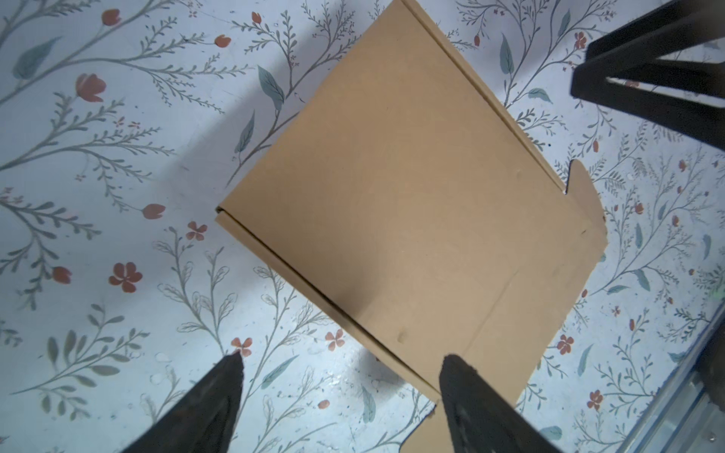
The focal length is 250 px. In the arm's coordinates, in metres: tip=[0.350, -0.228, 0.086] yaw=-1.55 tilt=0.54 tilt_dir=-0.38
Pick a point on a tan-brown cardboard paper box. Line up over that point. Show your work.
Tan-brown cardboard paper box: pixel (404, 205)
Spot straight below the gripper: (318, 305)
Offset right in the image ≈ 0.039 m
Offset up in the image ≈ 0.060 m
Image right, in the arm's axes = (cos(yaw), sin(yaw)) = (cos(-1.55), sin(-1.55)) = (0.021, -1.000)
Image up, in the arm's axes = (-sin(yaw), cos(yaw)) = (1.000, 0.021)
Move = offset right × image right + offset up × image up = 0.039 × (0.021, -1.000) + 0.060 × (1.000, 0.021) = (0.061, -0.038) m
New position = tip + move = (0.350, -0.228) + (0.061, -0.038) = (0.411, -0.266) m
Length of the move = √(0.061² + (-0.038)²) = 0.072 m
Lined up to begin with (within 0.02 m)? 0.072 ≥ 0.02, so no
